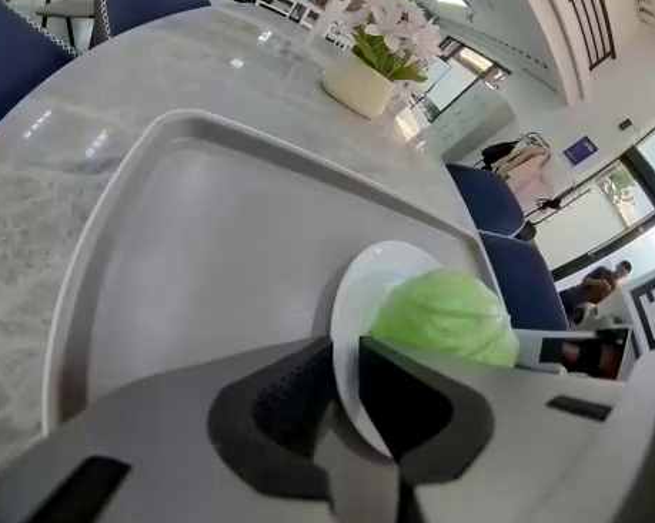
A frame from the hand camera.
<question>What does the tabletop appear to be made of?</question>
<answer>Polished marble or similar stone</answer>
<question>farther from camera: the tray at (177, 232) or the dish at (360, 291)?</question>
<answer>the dish</answer>
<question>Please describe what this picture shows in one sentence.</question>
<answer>A gripper is positioned over a tray on a polished table, reaching the edge of a white plate that holds a crumpled light green item, with flowers, dark blue chairs and a person in the background.</answer>
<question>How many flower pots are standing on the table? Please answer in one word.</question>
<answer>One</answer>
